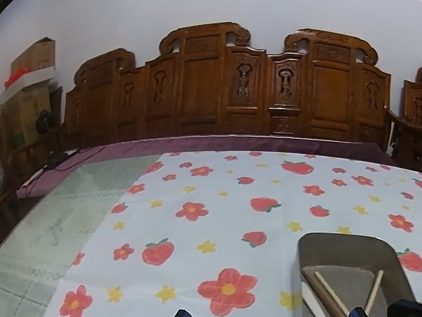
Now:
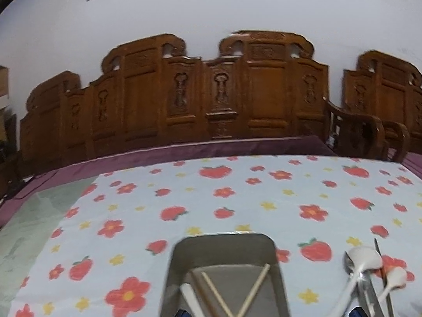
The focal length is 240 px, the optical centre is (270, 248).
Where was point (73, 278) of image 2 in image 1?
[148, 262]
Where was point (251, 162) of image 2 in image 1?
[330, 163]
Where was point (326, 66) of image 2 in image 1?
[388, 75]
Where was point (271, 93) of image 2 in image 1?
[334, 95]
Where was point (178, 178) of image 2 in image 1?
[260, 168]
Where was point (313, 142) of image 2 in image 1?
[374, 150]
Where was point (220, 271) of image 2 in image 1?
[333, 272]
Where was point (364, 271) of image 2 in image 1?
out of view
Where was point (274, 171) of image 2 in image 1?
[355, 175]
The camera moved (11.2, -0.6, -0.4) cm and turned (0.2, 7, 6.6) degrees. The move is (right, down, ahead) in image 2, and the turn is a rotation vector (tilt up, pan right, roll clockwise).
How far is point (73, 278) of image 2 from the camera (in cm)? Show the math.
In image 1: (148, 262)
Lens distortion: too large to triangulate
Depth by eye ≈ 28.1 cm
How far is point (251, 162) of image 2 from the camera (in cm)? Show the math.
In image 1: (330, 163)
Lens distortion: too large to triangulate
Depth by eye ≈ 61.8 cm
